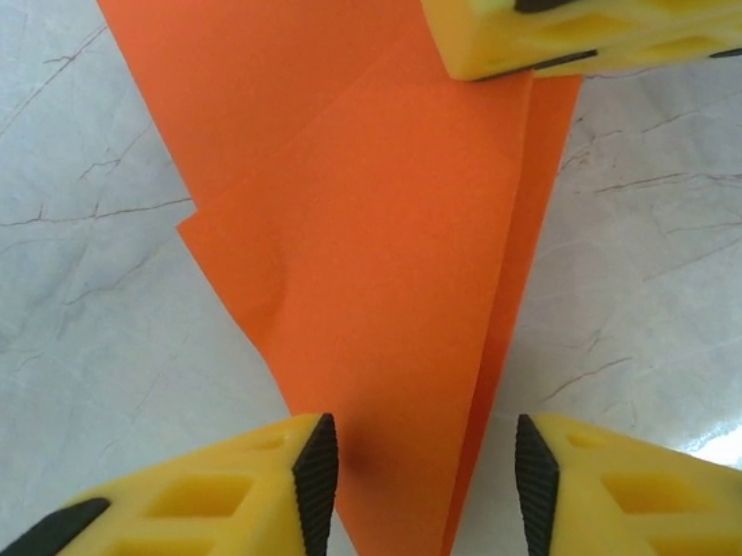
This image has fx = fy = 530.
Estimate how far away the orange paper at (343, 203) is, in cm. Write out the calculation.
Physical span ≈ 8.6 cm
Endpoints: (198, 260), (569, 116)
Apparent span = √((569 - 198)² + (260 - 116)²) = 398 px
Depth = focal length · physical span / apparent span = 530 · 8.6 / 398 = 11.5 cm
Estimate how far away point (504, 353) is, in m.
0.107
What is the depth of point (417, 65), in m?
0.105
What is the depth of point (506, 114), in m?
0.098
